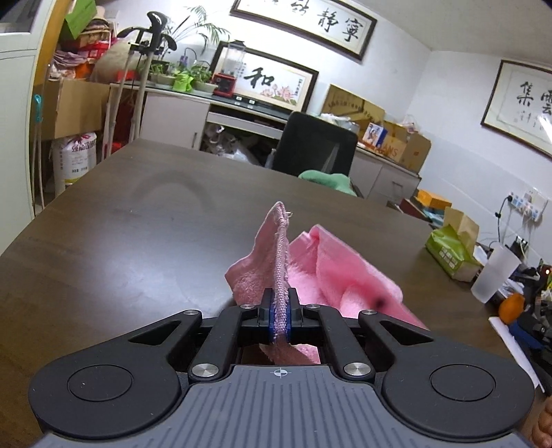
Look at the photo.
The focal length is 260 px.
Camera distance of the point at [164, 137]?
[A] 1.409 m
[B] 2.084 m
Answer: A
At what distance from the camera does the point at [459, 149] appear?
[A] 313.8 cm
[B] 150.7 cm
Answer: B
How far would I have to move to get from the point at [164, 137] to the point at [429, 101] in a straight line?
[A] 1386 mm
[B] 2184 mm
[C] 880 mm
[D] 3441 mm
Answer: B
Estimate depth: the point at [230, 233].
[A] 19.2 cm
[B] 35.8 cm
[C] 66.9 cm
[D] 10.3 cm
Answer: B
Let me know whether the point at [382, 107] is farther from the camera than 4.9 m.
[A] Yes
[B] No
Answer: B
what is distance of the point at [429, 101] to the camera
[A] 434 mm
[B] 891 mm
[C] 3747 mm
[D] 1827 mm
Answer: D
